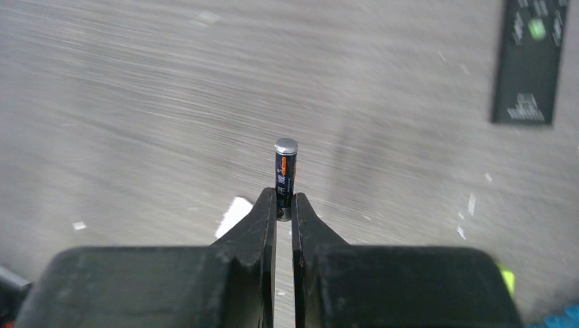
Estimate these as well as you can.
<question>What depth would a depth sensor at the camera report for pixel (476,233)? Give it in cm. Round it. Digits only.</question>
<answer>24</answer>
<question>What's the depth to pixel (390,121)? Give it in cm. Round it. Digits only.</question>
<answer>26</answer>
<question>What's the straight distance from pixel (162,173) over to pixel (70,99)? Give it in cm. Round it. Digits only.</question>
<answer>17</answer>
